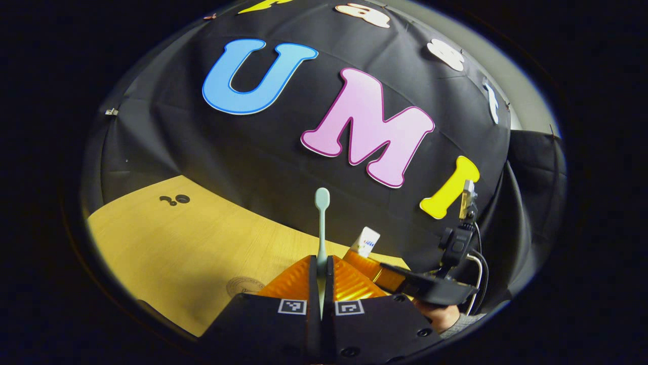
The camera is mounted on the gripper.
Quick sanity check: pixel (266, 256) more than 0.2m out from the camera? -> yes
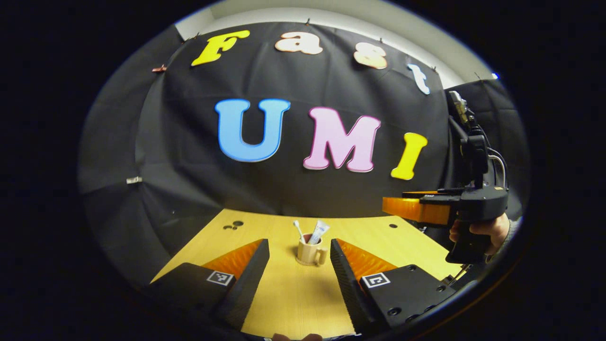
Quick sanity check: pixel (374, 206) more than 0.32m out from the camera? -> yes
